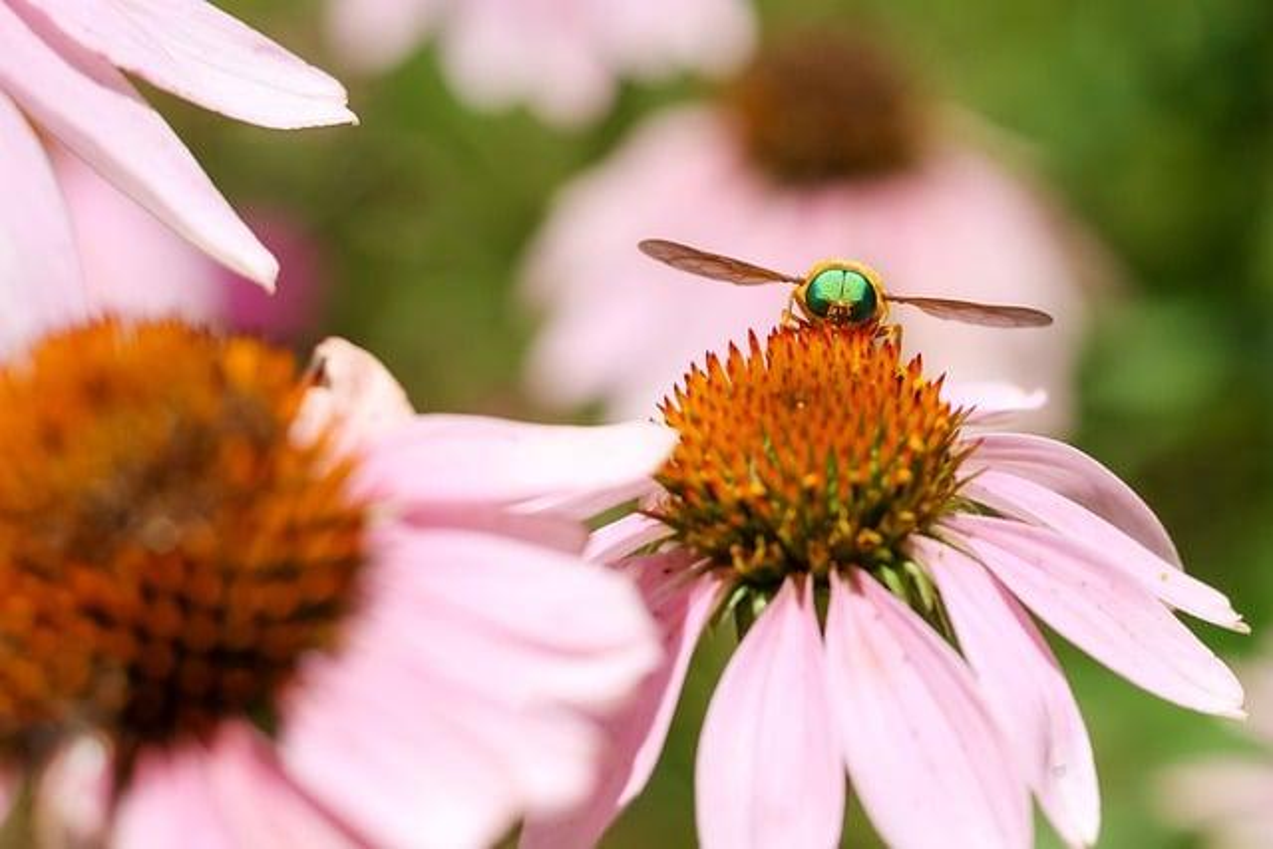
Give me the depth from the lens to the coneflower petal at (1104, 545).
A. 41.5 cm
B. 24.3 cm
B
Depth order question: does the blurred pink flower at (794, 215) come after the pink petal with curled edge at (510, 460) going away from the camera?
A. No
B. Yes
B
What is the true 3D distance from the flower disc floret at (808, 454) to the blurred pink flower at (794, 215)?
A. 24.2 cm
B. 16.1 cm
A
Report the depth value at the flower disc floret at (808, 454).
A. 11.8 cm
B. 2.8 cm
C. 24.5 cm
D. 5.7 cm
C
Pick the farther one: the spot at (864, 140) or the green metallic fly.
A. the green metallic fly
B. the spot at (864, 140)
B
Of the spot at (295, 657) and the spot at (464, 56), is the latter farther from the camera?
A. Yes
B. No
A
